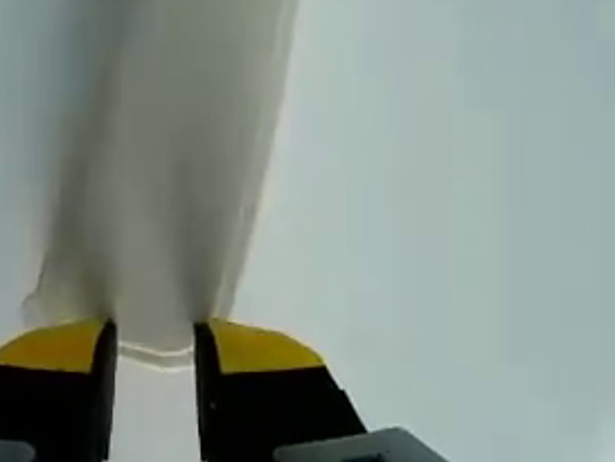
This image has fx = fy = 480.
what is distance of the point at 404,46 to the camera ~7.1 in
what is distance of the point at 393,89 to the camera ~7.1 in
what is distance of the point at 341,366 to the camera ~6.9 in
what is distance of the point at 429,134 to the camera ~7.3 in
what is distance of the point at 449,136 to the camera ~7.4 in
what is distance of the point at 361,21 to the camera ~6.9 in
